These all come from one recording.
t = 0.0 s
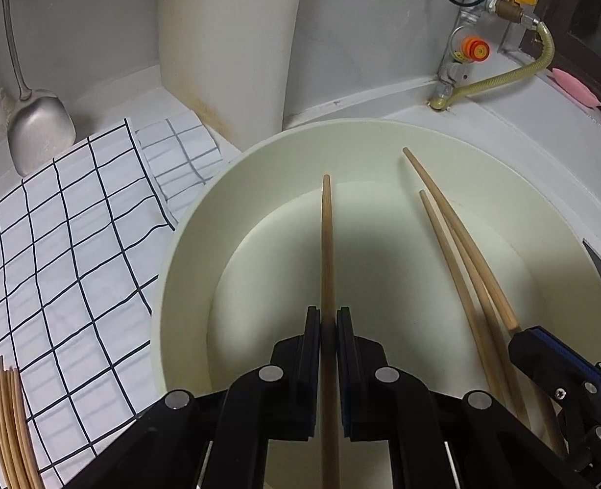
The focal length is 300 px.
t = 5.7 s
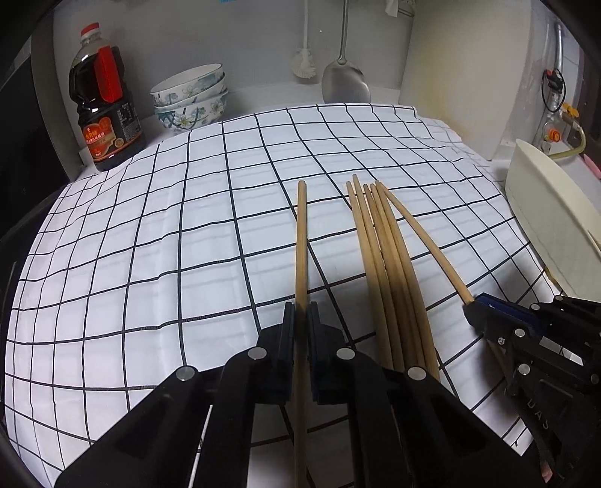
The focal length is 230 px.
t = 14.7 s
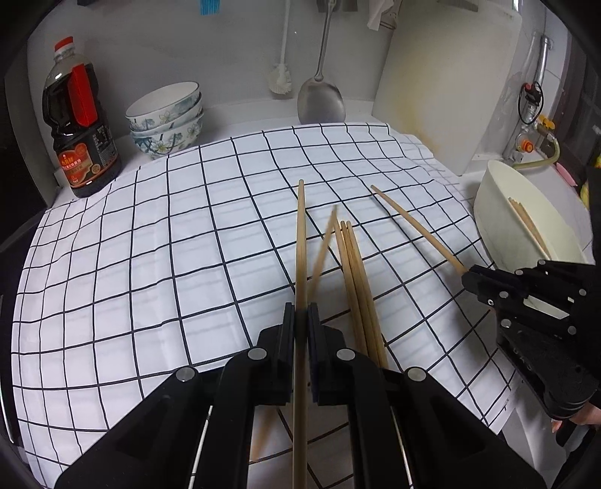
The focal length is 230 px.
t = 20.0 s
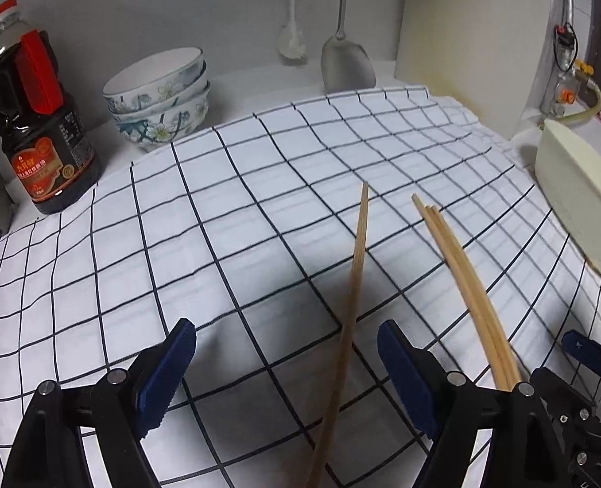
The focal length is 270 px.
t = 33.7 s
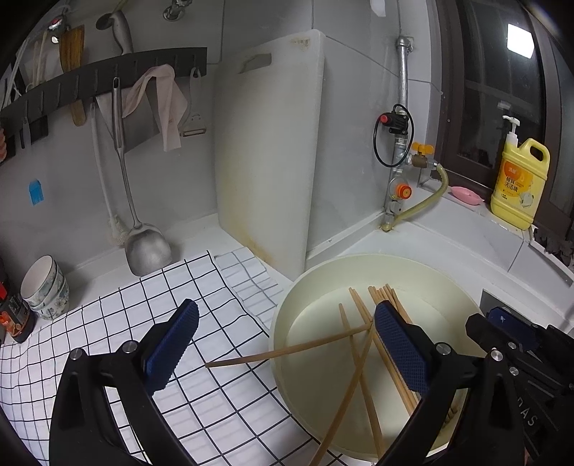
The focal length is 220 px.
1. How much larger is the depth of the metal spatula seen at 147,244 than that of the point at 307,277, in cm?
~6.6 cm
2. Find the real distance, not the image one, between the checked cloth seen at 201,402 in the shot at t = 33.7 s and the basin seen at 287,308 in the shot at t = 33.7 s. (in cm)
~16.5 cm
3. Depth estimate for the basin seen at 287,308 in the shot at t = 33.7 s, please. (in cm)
~25.9 cm
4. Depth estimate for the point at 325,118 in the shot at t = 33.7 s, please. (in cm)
~28.4 cm
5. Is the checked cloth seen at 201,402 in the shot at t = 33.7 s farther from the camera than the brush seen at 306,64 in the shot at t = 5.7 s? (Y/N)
N
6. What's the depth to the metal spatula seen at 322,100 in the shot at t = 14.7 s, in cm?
~33.0 cm
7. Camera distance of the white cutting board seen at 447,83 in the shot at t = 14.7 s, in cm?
~28.4 cm
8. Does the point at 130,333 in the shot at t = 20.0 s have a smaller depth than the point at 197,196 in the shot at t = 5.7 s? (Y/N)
Y
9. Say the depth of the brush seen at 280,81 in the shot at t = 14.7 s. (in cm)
~34.3 cm
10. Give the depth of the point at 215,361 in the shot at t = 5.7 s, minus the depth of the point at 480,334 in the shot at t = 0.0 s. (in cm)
-6.2 cm
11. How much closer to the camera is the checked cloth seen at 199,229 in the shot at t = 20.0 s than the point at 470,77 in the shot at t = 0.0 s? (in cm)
14.5 cm
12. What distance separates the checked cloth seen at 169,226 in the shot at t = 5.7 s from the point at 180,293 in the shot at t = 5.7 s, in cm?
~7.1 cm
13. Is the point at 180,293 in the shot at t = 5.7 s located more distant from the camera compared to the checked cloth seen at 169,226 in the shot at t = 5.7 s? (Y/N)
N
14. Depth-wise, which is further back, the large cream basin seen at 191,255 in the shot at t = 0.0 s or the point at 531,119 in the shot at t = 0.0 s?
the point at 531,119 in the shot at t = 0.0 s
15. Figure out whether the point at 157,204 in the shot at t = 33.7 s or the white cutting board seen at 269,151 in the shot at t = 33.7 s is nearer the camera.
the white cutting board seen at 269,151 in the shot at t = 33.7 s
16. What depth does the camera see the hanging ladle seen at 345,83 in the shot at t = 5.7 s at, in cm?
~30.8 cm
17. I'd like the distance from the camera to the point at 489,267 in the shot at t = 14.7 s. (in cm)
~22.4 cm
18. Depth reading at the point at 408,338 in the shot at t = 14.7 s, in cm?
~16.8 cm
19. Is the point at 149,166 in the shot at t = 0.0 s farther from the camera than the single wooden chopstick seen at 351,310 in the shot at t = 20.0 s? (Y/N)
Y
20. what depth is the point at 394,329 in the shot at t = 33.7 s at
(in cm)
~8.3 cm
